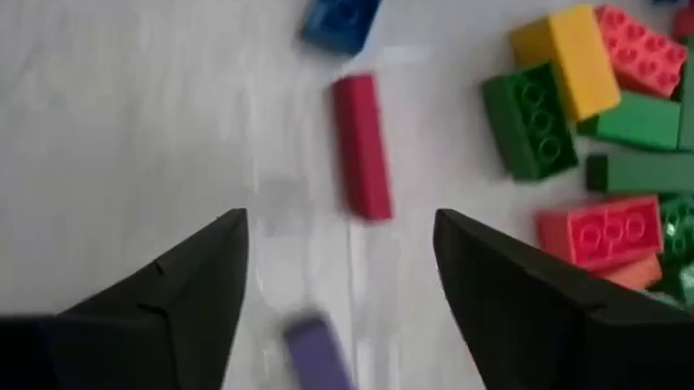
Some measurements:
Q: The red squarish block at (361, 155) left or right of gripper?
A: right
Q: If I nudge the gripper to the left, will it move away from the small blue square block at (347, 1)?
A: Yes
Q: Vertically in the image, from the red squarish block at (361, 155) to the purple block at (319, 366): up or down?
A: down
